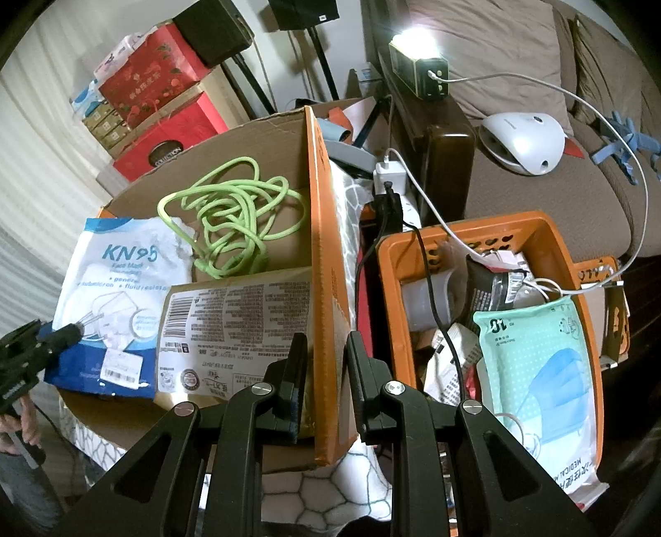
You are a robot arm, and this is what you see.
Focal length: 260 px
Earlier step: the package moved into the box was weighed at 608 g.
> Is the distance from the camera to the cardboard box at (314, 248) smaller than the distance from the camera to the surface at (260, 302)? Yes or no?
yes
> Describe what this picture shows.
Black grippers are held over an open cardboard box and an orange plastic basket full of packages and household items, with a sofa, speakers on stands and stacked red boxes behind.
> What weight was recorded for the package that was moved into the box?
The recorded weight was 608 g.
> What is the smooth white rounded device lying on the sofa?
It looks like a white computer mouse in shape, but I can't tell for certain what device it is.
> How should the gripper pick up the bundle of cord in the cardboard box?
Pinch several loops together and lift slowly so the cord doesn't snag or tangle further.
